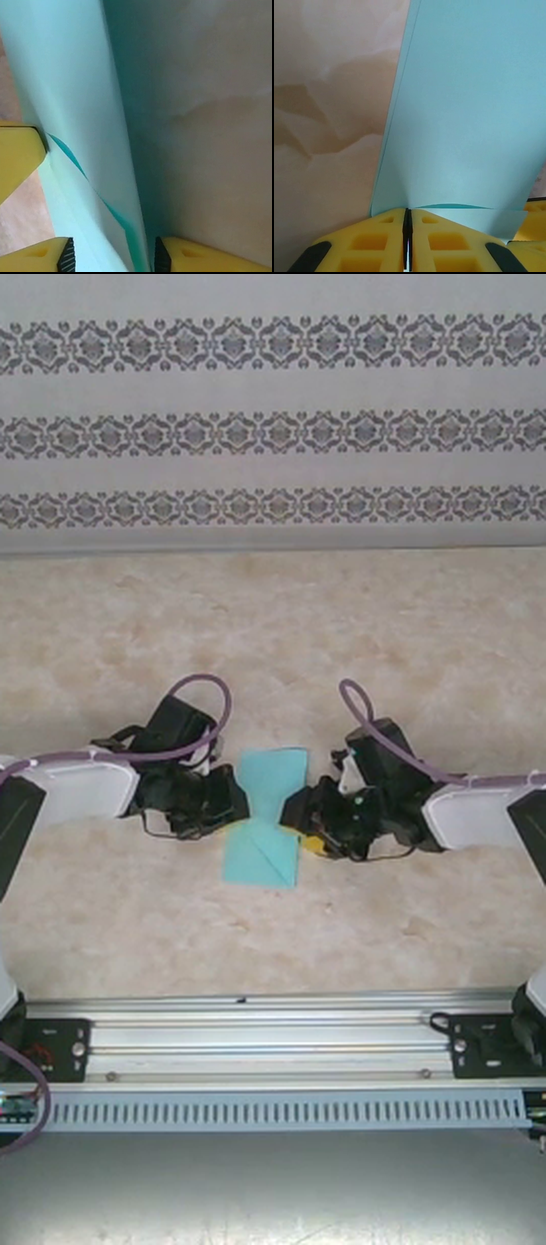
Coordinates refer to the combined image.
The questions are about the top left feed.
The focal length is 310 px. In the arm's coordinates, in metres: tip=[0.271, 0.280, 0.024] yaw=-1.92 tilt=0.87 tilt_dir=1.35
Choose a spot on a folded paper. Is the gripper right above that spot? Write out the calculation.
Folded paper: at (58, 62)
Going straight down, the gripper lands at: (133, 238)
Offset right in the picture ≈ -0.037 m
Offset up in the picture ≈ 0.048 m
Picture right, in the arm's axes = (cos(yaw), sin(yaw)) = (cos(-1.92), sin(-1.92)) = (-0.342, -0.940)
Picture up, in the arm's axes = (-sin(yaw), cos(yaw)) = (0.940, -0.342)
Move = offset right * picture right + offset up * picture up = -0.037 * (-0.342, -0.940) + 0.048 * (0.940, -0.342) = (0.058, 0.018) m
Goal = tip + move = (0.271, 0.280) + (0.058, 0.018) = (0.329, 0.298) m
Length of the move = sqrt(0.058^2 + 0.018^2) = 0.061 m
Lined up (within 0.02 m)? 0.061 >= 0.02, so no
